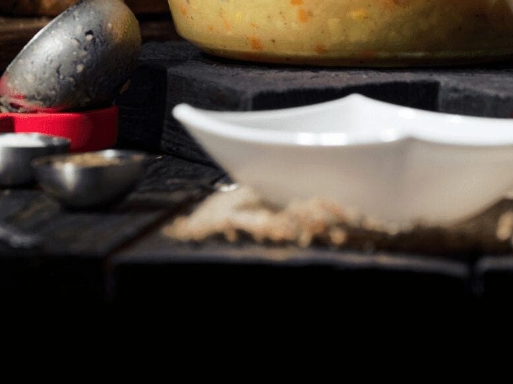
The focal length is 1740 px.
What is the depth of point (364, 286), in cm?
81.5
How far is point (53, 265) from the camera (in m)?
0.828
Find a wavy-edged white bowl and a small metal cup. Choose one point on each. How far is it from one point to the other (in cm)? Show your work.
Wavy-edged white bowl: pixel (378, 155), depth ≈ 82.2 cm
Small metal cup: pixel (90, 177), depth ≈ 87.9 cm
Gap across the image ≈ 14.6 cm
Depth gap = 87.9 - 82.2 = 5.7 cm
Straight-line distance = sqrt(gap across the image^2 + depth gap^2) = sqrt(14.6^2 + 5.7^2) = 15.7 cm
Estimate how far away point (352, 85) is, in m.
0.974
